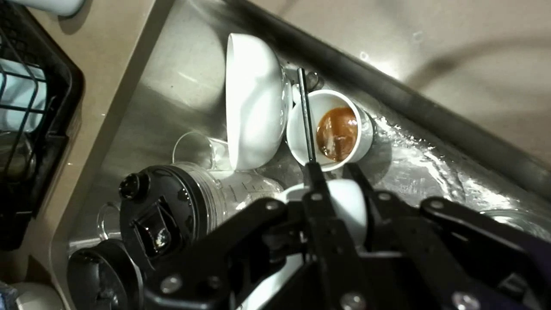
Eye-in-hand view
Determine the distance from the tipped bowl seen at (256, 103) to the small white cup seen at (335, 133).
Answer:
Approx. 4.7 inches.
How far off is the tipped bowl seen at (256, 103) from whoever took this picture?
Answer:
Approx. 12.5 inches.
distance camera the spot at pixel (253, 289)
Answer:
Approx. 4.3 inches.
